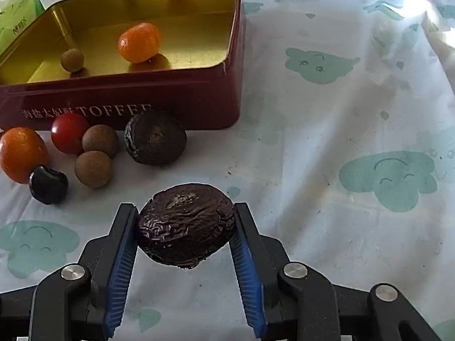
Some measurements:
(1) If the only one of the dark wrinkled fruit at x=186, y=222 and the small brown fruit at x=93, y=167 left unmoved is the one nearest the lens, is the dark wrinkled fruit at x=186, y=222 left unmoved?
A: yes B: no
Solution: A
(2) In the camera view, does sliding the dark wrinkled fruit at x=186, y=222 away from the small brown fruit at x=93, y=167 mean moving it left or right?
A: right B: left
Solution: A
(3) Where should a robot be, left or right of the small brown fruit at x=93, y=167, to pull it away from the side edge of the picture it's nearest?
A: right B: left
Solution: A
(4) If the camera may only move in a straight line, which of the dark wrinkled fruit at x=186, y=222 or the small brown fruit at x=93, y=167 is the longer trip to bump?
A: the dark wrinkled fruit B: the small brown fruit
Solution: B
